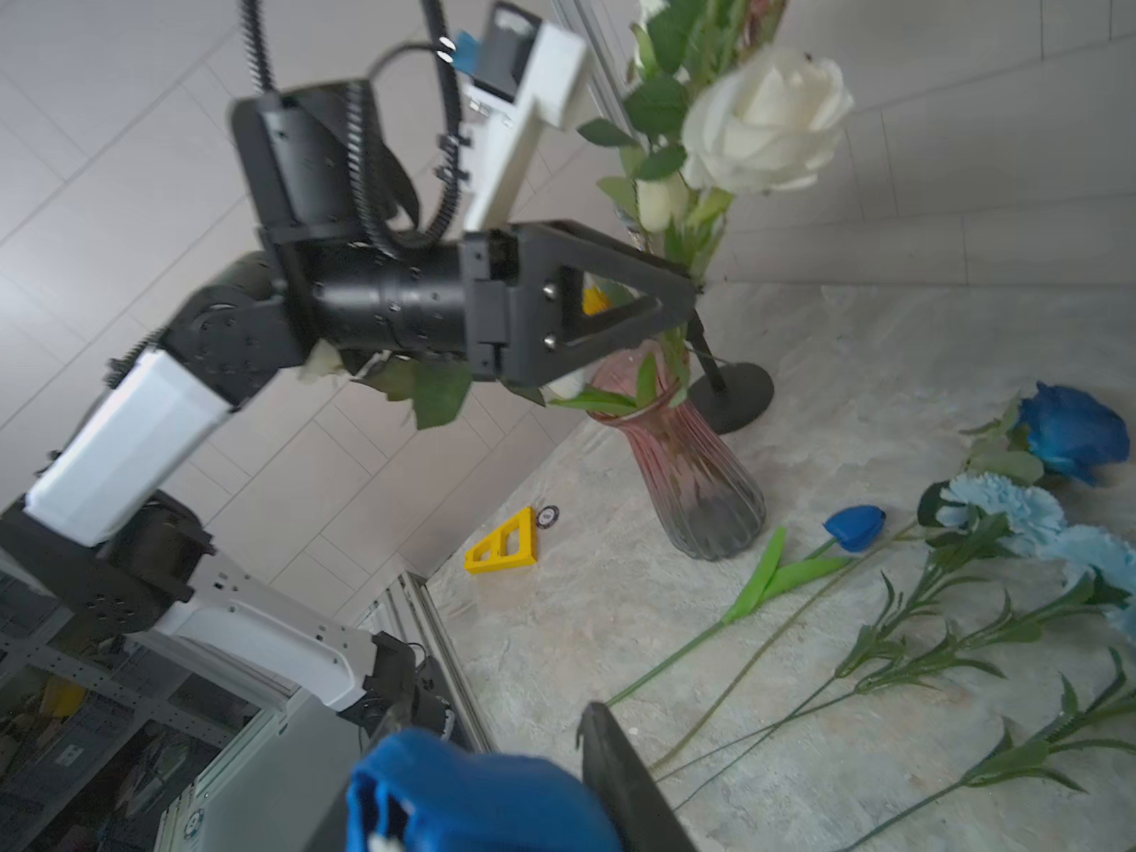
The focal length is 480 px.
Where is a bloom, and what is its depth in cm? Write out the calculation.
Location: (760, 128)
Opposite edges: (689, 112), (840, 128)
Size in the image = √((840 − 689)² + (128 − 112)²) = 152 px
Real size ≈ 7.9 cm
Distance = focal length × real size / size in the image = 480 × 7.9 / 152 = 24.9 cm
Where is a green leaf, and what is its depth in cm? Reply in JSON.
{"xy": [666, 161], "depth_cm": 29.7}
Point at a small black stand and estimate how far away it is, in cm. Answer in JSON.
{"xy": [732, 395], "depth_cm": 63.4}
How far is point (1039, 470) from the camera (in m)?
0.352
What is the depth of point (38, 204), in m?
0.561
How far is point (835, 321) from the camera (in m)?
0.624
